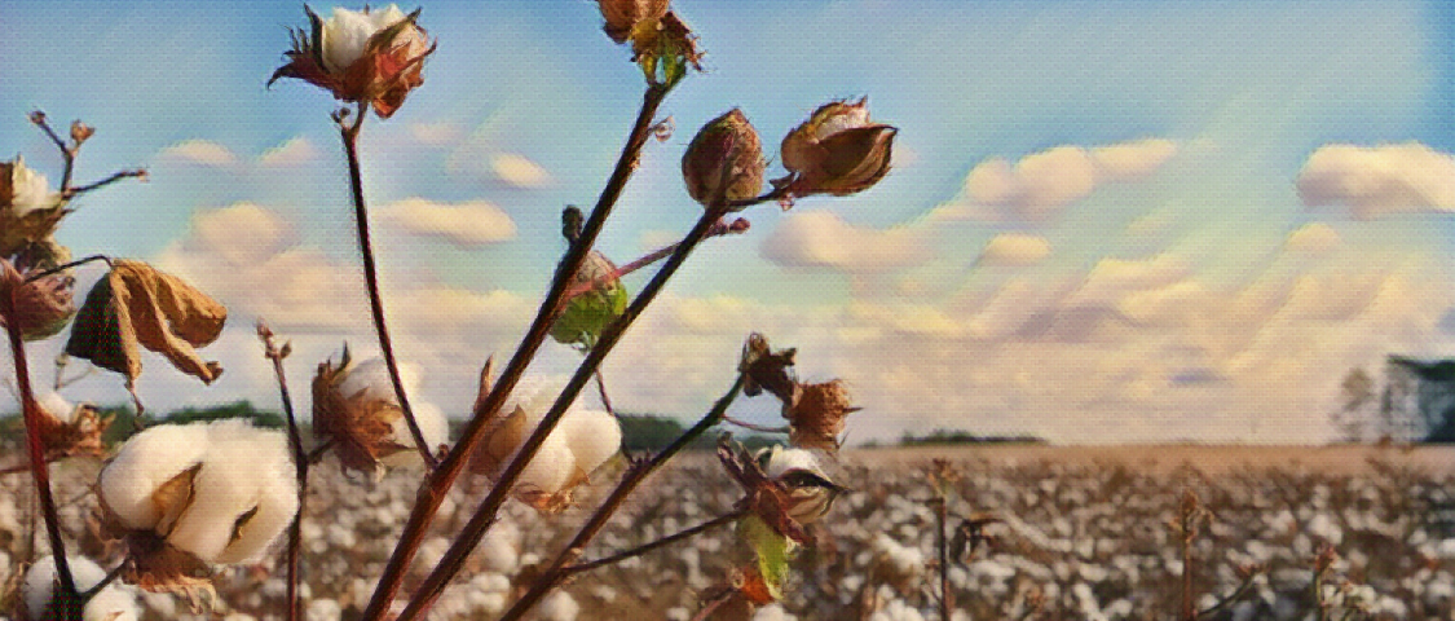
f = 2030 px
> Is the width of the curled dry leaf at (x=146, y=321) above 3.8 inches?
no
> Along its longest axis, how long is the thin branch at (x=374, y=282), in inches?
5.6
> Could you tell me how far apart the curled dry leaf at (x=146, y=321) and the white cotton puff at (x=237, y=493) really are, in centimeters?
8.0
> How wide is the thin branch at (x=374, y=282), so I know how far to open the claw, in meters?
0.005
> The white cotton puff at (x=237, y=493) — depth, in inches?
32.1
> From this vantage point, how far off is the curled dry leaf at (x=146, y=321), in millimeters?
826
